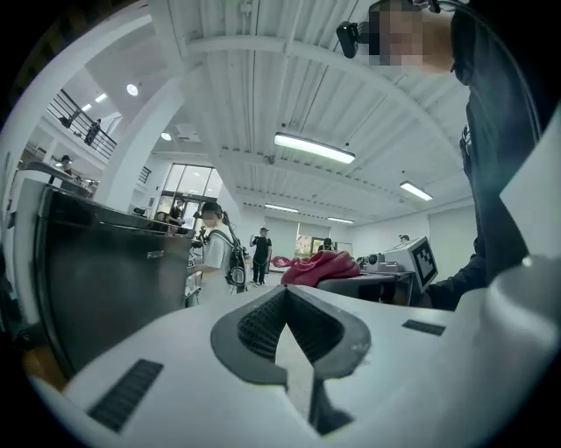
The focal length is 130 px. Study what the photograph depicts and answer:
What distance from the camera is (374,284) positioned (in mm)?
136

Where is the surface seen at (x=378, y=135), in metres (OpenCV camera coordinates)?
(1.420, -1.270, 1.516)

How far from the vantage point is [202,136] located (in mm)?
1755

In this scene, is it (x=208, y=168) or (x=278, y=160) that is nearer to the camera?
(x=278, y=160)

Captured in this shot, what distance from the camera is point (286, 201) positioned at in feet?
14.88

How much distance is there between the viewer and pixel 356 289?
13.6cm

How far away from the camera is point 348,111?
51.63 inches

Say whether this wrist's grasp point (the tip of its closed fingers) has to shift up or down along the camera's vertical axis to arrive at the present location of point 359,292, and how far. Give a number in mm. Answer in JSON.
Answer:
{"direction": "down", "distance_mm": 34}

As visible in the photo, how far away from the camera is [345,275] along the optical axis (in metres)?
0.15

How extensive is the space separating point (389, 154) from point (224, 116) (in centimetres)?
278.2

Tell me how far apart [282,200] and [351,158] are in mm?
2965

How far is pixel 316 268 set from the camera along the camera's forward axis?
0.15m

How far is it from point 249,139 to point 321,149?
1292 millimetres

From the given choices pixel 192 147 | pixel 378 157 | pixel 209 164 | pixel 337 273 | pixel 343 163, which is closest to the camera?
pixel 337 273

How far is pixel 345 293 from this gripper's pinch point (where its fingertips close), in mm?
77

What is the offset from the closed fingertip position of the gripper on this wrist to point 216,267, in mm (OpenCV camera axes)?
(-571, 352, 922)

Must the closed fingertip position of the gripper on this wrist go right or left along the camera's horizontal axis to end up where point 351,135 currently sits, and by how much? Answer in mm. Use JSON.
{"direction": "right", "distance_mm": 1039}

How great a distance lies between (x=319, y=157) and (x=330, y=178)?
1.850ft

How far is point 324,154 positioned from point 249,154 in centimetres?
149.3

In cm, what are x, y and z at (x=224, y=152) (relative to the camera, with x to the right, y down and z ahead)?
(-117.1, -137.2, 239.1)

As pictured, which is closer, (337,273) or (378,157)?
(337,273)

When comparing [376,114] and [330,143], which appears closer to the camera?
[376,114]

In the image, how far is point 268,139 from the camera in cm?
207.9

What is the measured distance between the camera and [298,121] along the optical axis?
5.353ft

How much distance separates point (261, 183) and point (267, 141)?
5.612 ft

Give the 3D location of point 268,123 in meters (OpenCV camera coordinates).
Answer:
(-0.213, -1.466, 1.744)

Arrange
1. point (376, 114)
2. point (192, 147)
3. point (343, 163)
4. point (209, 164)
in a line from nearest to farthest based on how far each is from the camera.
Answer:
point (376, 114), point (343, 163), point (192, 147), point (209, 164)
